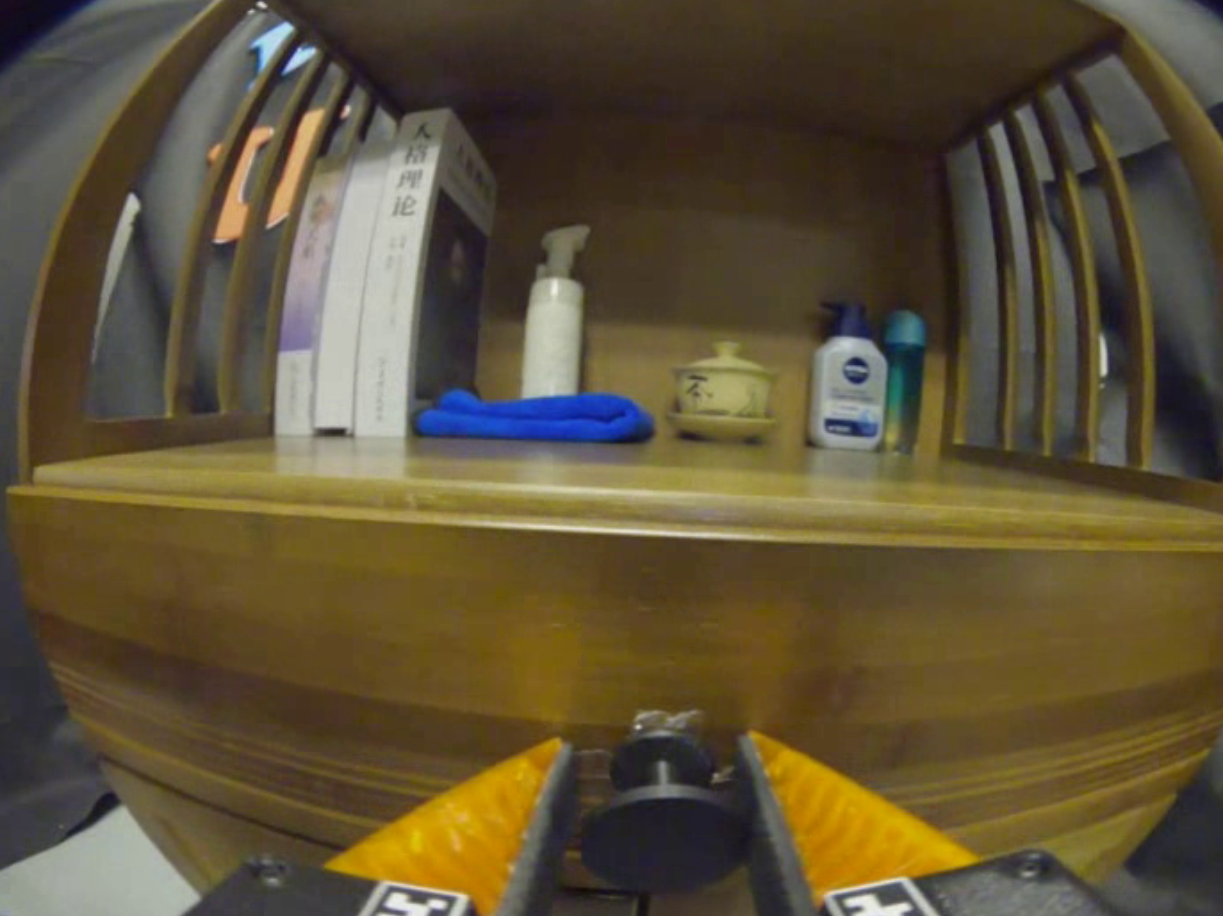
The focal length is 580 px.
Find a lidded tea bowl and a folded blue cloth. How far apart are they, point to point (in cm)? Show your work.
Lidded tea bowl: pixel (722, 391), depth ~ 39.0 cm
Folded blue cloth: pixel (535, 416), depth ~ 33.2 cm
Gap across the image ~ 12.2 cm
Depth gap = 39.0 - 33.2 = 5.8 cm
Distance = sqrt(gap across the image**2 + depth gap**2) = sqrt(12.2**2 + 5.8**2) = 13.5 cm
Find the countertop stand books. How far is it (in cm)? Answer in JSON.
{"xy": [389, 278], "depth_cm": 29.9}
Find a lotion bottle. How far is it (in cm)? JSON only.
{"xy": [847, 382], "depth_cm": 42.5}
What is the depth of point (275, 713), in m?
0.132
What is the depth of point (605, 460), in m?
0.218
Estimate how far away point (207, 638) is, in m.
0.129
